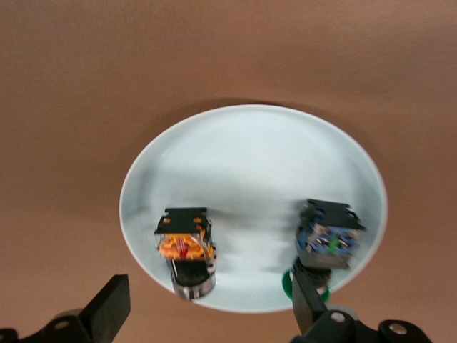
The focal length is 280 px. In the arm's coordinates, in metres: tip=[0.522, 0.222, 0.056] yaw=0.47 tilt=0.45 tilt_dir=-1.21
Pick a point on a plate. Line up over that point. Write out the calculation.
Plate: at (248, 162)
Where the gripper would land: (221, 217)
Error right in the image ≈ 0.020 m
Error up in the image ≈ 0.048 m
Image right, in the arm's axes = (cos(yaw), sin(yaw)) = (cos(0.47), sin(0.47)) = (0.892, 0.453)
Image up, in the arm's axes = (-sin(yaw), cos(yaw)) = (-0.453, 0.892)
Move = error right × image right + error up × image up = 0.020 × (0.892, 0.453) + 0.048 × (-0.453, 0.892) = (-0.004, 0.052) m
New position = tip + move = (0.522, 0.222) + (-0.004, 0.052) = (0.518, 0.274) m
Length of the move = √((-0.004)² + 0.052²) = 0.052 m
Lined up before moving (within 0.02 m)? 0.052 ≥ 0.02, so no
